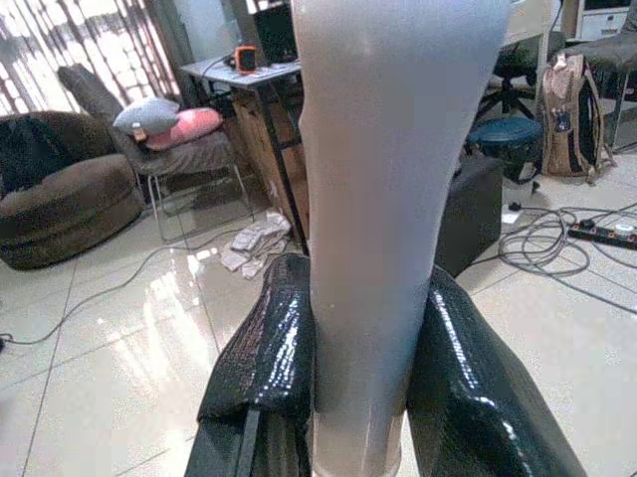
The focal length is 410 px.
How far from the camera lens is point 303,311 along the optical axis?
68 millimetres

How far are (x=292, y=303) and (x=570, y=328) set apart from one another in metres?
1.112

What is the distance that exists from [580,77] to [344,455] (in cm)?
167.8

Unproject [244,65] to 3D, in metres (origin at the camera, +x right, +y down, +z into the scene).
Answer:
(-0.241, -0.542, 1.263)

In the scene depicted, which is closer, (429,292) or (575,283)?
(429,292)

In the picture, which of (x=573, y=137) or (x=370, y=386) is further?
(x=573, y=137)

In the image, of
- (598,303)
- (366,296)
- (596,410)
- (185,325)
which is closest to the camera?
(366,296)

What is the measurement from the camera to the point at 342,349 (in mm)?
69

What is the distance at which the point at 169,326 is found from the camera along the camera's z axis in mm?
1309

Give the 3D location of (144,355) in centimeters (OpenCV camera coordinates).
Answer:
(-53.3, 35.3, 122.0)

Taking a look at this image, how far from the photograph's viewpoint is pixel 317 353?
7.2cm

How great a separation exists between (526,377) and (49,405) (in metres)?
1.394

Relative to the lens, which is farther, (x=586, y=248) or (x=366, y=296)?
(x=586, y=248)

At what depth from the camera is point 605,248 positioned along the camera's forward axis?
1167 mm

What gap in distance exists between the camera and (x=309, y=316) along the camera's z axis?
6.8 cm

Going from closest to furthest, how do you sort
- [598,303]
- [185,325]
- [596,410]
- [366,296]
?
1. [366,296]
2. [596,410]
3. [598,303]
4. [185,325]

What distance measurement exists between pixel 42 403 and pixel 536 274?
143.8 centimetres

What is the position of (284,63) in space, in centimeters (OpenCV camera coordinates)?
(-12.1, -56.6, 130.5)

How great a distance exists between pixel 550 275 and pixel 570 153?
1.948 feet

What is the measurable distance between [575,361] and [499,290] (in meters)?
0.267

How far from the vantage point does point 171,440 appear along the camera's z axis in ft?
3.134

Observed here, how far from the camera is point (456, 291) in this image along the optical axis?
79mm

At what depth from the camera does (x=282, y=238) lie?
151.9 centimetres
